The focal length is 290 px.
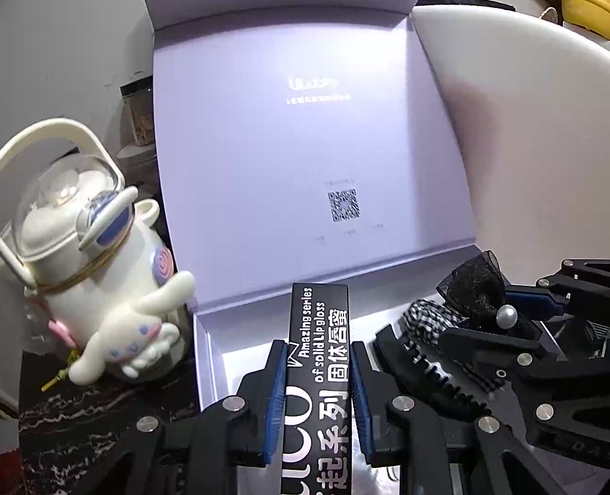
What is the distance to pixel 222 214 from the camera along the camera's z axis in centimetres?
17.0

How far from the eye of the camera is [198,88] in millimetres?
165

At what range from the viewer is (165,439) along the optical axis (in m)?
0.060

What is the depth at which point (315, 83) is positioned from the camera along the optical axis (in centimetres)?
17.8

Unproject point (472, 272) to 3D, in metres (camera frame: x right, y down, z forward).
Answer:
(0.082, 0.010, 0.123)

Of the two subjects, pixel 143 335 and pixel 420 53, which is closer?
pixel 143 335

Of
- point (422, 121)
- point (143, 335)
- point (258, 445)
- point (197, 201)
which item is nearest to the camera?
point (258, 445)

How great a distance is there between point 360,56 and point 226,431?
0.239 m

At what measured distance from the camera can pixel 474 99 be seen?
17.1cm

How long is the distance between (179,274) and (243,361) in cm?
9.0

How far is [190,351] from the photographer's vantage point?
0.209 m

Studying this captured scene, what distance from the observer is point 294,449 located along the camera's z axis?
8.2 centimetres

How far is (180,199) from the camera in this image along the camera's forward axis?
6.51 inches

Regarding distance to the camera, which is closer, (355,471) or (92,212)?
(92,212)

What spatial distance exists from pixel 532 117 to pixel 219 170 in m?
0.216

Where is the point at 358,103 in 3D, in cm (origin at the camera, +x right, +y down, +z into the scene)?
(3.7, -10.3, 18.4)

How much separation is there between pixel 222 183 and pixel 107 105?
25.9 cm
